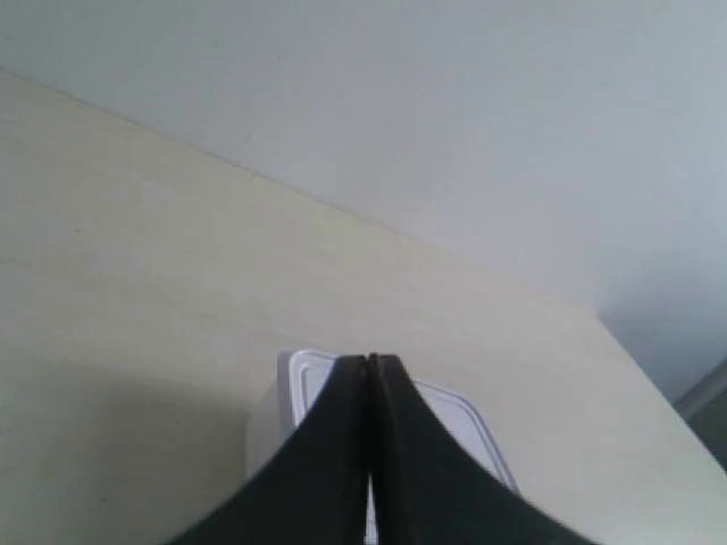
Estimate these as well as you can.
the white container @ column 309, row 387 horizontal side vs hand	Left.
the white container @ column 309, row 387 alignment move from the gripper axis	Left by 3.4 centimeters, down by 13.5 centimeters.
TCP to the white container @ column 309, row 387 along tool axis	19.8 centimeters.
